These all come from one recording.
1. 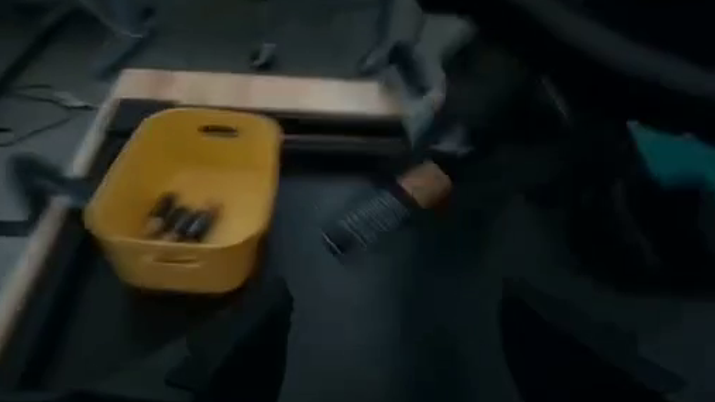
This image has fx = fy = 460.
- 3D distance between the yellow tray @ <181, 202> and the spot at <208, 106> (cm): 13.4
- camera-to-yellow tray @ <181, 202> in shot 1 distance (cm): 34.7
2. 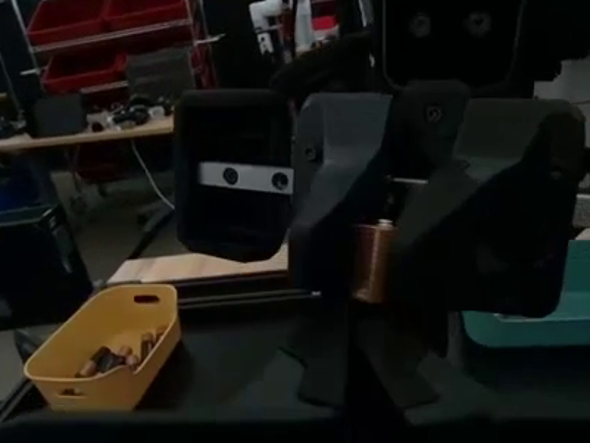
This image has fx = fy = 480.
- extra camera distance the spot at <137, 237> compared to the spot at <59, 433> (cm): 293.7
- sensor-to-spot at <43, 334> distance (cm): 224.4
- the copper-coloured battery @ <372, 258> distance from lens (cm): 9.4
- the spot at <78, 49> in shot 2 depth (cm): 345.6
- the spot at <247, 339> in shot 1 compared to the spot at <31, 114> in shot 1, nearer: spot at <247, 339> in shot 1
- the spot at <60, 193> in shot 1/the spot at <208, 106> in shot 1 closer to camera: spot at <60, 193> in shot 1
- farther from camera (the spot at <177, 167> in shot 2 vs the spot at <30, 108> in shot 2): spot at <30, 108> in shot 2
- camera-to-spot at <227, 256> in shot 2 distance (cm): 18.5
